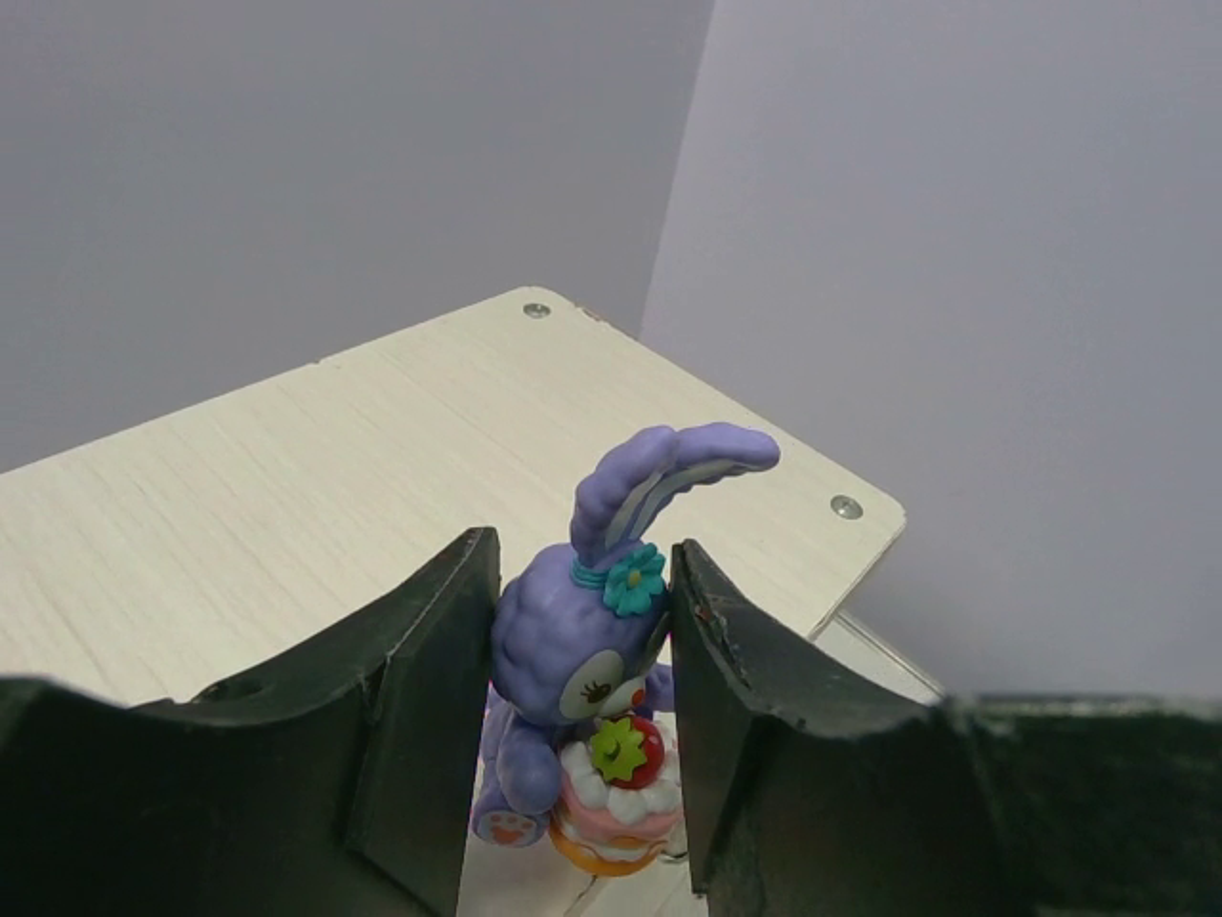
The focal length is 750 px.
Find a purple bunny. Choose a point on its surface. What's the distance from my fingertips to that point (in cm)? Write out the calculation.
Where the fingertips would meet: at (581, 553), depth ≈ 14.9 cm
Purple bunny: at (583, 621), depth ≈ 12.1 cm
Ahead = object depth - fingertip depth = 12.1 - 14.9 = -2.8 cm
Right of the fingertips ≈ 0.1 cm
Down from the fingertips ≈ 0.8 cm
Total distance = √(ahead² + right² + down²) = √((-2.8)² + 0.1² + 0.8²) = 2.9 cm
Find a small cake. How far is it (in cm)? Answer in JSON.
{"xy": [617, 812], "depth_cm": 12.6}
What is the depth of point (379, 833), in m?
0.072
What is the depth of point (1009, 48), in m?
0.496
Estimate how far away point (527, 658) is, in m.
0.120
